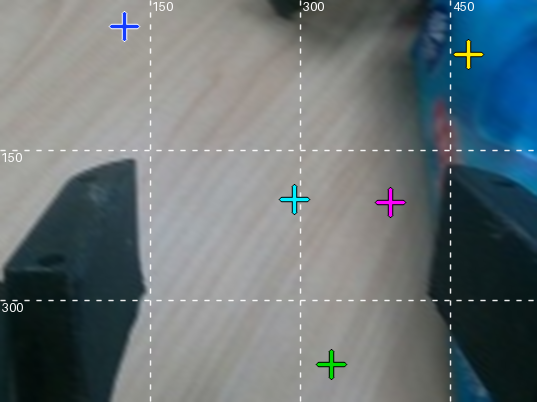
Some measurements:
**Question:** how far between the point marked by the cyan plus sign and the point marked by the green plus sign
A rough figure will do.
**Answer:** The straight-line distance between the point marked by the cyan plus sign and the point marked by the green plus sign is 3 in.

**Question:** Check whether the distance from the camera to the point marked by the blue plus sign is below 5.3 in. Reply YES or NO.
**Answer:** NO.

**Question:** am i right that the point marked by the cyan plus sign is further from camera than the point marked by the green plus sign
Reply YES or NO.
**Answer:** YES.

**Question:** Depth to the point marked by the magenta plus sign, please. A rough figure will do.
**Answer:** The distance between the lens and the point marked by the magenta plus sign is 10 in.

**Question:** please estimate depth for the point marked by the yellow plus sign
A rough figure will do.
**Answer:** The camera sees the point marked by the yellow plus sign at a depth of 9 in.

